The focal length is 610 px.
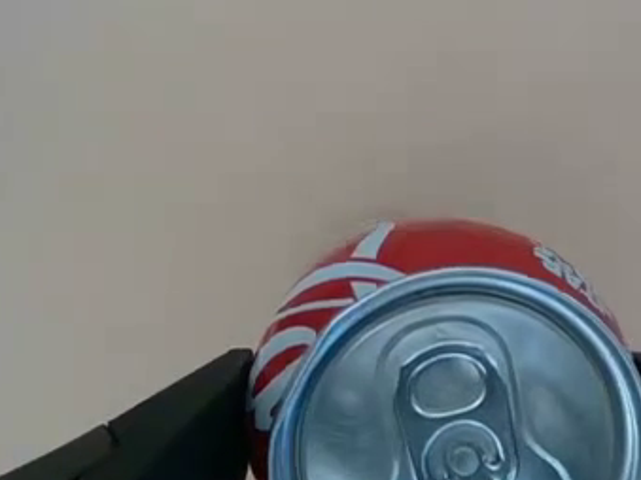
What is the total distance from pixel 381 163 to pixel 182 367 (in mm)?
83

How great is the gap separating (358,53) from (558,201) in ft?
0.22

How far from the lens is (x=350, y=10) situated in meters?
0.17

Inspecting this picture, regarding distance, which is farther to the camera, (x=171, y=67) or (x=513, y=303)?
(x=171, y=67)

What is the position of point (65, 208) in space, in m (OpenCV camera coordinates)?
(-0.078, -0.009, 0.198)

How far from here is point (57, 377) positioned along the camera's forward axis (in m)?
0.20

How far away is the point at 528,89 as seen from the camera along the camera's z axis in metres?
0.15

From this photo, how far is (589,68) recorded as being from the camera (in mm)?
150

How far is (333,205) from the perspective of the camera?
170mm

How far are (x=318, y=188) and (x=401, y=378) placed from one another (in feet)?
0.31

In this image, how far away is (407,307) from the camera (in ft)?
0.27

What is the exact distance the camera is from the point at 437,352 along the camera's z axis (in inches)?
3.26

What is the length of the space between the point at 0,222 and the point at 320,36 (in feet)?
0.39

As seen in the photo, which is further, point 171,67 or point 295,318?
point 171,67

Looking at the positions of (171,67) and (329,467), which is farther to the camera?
(171,67)

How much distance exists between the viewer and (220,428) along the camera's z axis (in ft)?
0.28

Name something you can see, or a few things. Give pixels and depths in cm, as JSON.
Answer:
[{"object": "red Coca-Cola can", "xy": [456, 426], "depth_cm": 8.2}]

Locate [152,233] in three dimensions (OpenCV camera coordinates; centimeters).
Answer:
(-4.9, -0.2, 18.8)
